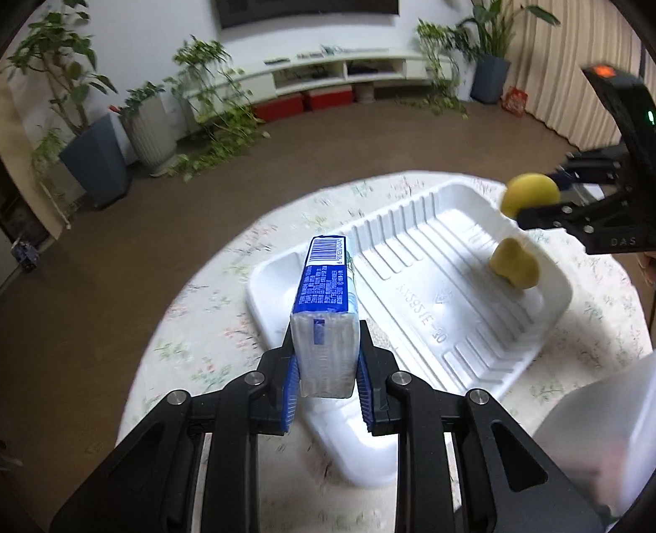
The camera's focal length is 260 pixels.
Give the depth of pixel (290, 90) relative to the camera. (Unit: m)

1.355 meters

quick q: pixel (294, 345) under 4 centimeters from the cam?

No

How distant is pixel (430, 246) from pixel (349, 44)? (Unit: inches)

78.9 inches

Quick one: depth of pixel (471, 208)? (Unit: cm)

27.0 centimeters

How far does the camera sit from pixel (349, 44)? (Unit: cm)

140.3 centimeters

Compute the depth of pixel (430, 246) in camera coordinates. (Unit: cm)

25.2 centimeters

